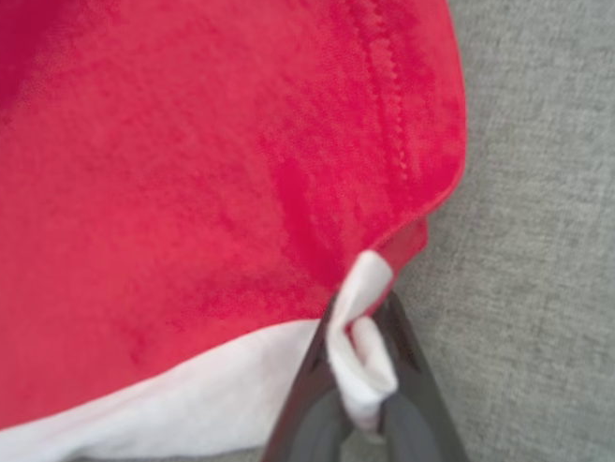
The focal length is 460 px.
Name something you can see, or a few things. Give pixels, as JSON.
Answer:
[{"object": "white hem", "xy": [359, 355]}]

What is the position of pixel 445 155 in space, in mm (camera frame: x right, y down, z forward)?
(29, -16, 98)

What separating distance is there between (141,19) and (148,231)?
0.06 metres

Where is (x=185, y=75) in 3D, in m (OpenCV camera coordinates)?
(-0.031, -0.040, 0.127)

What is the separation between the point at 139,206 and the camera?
12.3 centimetres

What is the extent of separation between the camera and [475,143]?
9.6 cm

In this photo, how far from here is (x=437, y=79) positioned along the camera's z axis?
0.10 m

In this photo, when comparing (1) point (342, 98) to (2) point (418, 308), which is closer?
(2) point (418, 308)

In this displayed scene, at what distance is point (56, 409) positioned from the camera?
0.12 metres

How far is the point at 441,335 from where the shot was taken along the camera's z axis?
8.6 cm

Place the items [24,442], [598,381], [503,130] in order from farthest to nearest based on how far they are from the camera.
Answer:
[24,442] > [503,130] > [598,381]

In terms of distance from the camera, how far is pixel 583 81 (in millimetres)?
92

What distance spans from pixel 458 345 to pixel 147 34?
0.11 m

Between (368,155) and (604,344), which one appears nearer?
(604,344)

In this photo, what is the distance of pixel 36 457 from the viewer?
11.3cm

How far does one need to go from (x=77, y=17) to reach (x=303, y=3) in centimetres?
7.1

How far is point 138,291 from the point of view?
0.380 ft

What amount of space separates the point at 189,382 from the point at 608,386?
84 millimetres
